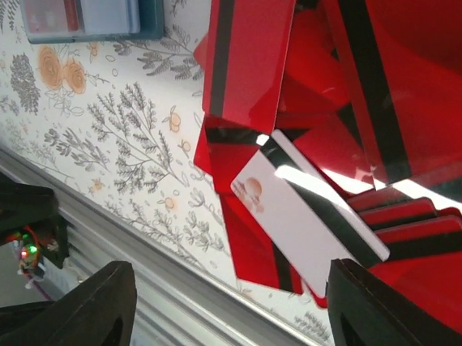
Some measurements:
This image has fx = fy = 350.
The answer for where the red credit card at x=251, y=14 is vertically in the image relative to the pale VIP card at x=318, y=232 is up.
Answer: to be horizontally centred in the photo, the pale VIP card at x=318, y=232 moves left.
